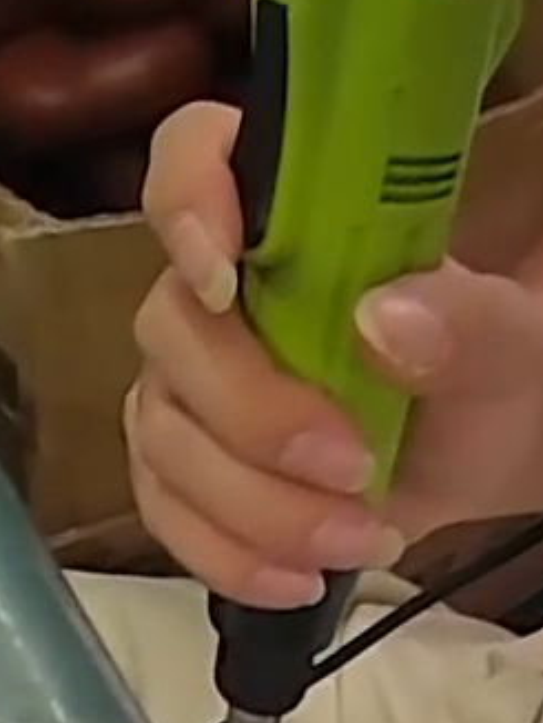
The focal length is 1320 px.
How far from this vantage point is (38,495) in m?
0.672

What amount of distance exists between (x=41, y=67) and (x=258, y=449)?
0.765m

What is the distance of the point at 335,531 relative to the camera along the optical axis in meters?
0.291

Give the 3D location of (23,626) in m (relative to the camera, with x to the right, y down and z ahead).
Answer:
(-0.096, 0.102, 0.507)

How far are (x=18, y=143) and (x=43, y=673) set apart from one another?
0.559 m

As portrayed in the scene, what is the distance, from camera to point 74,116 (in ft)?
3.178

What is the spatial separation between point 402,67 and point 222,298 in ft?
0.183

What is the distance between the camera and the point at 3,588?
1.690ft

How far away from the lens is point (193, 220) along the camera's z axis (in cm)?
26.4

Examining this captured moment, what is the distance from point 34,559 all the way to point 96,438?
0.132 meters

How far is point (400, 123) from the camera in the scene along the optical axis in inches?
10.26

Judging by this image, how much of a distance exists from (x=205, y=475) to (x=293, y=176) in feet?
0.231

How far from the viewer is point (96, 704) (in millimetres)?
494

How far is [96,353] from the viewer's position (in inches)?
23.99

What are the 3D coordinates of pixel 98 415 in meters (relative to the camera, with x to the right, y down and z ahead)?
(-0.085, 0.027, 0.642)

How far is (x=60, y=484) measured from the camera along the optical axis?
0.676 metres

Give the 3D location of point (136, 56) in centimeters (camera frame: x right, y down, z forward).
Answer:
(-10.0, -22.6, 96.8)
